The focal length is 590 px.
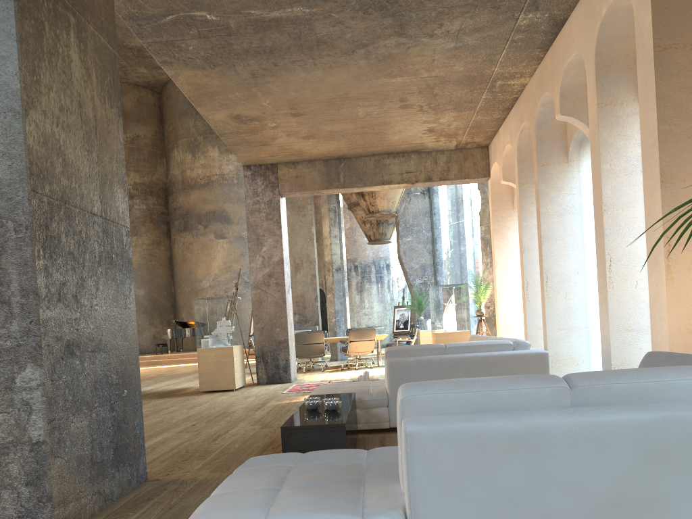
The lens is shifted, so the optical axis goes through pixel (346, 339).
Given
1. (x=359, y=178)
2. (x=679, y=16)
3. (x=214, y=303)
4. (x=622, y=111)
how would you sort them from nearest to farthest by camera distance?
1. (x=679, y=16)
2. (x=622, y=111)
3. (x=359, y=178)
4. (x=214, y=303)

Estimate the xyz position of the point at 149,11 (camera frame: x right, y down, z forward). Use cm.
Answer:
(-176, -295, 533)

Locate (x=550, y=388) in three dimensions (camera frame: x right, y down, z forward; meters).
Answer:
(0.62, 0.15, 1.80)

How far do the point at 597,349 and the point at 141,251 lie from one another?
2138cm

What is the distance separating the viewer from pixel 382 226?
1921cm

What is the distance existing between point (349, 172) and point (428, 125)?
1.86m

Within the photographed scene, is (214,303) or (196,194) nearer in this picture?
(196,194)

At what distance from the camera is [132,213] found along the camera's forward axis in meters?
24.6

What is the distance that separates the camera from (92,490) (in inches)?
123

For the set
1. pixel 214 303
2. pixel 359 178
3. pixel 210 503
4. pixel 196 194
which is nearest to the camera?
pixel 210 503

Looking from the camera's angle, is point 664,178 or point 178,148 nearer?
point 664,178

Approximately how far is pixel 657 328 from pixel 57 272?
4065 millimetres

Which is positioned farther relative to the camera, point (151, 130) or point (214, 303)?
point (214, 303)

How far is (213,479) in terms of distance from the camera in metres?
3.77

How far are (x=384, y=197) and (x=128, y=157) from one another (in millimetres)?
14670

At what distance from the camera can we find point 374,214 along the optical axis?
14.7m

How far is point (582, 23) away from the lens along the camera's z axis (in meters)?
5.56

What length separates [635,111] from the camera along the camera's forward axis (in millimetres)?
5330

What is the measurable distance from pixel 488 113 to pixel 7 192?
23.9 ft

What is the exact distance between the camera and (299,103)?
7711mm

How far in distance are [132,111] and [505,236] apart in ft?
65.8

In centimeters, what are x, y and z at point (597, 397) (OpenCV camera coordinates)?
(76, 18, 180)

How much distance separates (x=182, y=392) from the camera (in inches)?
393
